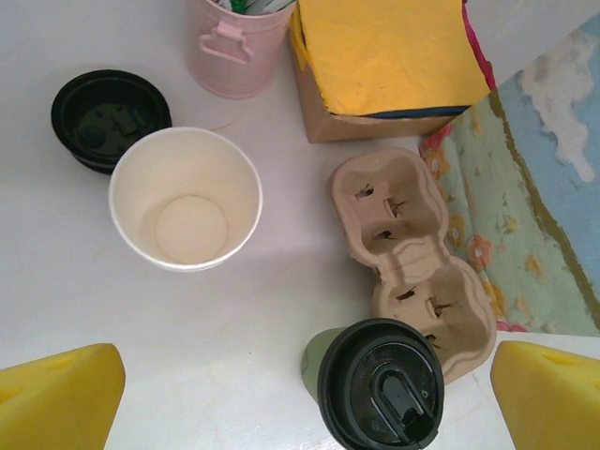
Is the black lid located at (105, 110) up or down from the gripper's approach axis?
Up
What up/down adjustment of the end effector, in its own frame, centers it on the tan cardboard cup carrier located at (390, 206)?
Down by 7.7 centimeters
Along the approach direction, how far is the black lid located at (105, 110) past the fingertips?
26.2 centimeters
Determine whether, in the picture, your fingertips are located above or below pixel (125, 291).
Below
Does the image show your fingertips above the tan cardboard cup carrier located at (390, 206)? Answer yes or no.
No
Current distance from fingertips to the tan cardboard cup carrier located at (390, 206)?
30.9 centimeters
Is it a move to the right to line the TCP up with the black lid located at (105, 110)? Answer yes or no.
No
